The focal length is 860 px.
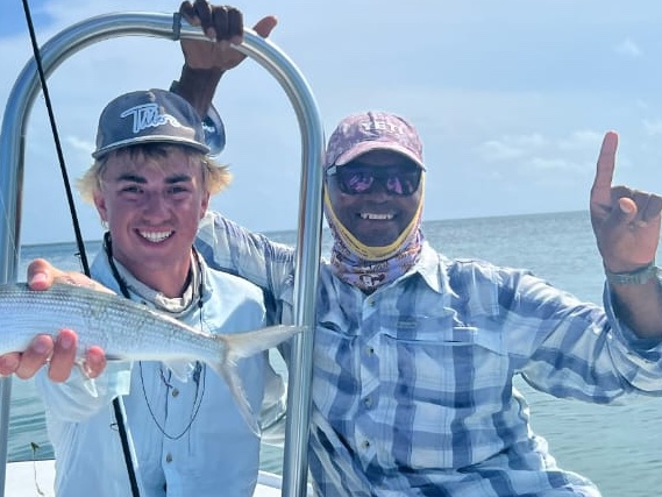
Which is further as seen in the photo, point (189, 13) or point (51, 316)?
point (189, 13)

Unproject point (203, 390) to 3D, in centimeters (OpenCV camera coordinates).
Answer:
(-38, 42, 254)

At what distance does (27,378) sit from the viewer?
6.49ft

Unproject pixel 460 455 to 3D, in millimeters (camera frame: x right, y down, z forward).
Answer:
(397, 637, 2643)

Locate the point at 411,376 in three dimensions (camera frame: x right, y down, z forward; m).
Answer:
(0.25, 0.40, 2.69)

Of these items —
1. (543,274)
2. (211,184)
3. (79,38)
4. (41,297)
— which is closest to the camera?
(41,297)

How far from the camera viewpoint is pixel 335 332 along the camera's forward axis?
9.13ft

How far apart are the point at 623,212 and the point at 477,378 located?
669 millimetres

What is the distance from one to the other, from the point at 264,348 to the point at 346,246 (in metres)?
0.70

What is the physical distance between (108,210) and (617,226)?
4.93ft

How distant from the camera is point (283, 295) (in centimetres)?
294

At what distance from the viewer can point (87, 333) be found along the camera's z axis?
6.83ft

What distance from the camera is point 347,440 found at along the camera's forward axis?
8.87 ft

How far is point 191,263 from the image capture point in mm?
2738

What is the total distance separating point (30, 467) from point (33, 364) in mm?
3161

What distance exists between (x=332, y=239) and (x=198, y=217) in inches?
21.4

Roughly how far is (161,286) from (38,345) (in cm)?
69

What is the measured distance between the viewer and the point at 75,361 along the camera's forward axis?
81.6 inches

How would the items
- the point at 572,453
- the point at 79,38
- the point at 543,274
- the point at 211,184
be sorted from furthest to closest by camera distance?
the point at 543,274 → the point at 572,453 → the point at 211,184 → the point at 79,38

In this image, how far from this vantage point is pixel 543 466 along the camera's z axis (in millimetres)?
2725

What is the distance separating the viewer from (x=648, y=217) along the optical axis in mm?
2455

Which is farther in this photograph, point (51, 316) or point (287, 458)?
point (287, 458)

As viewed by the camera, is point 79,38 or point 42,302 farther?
point 79,38
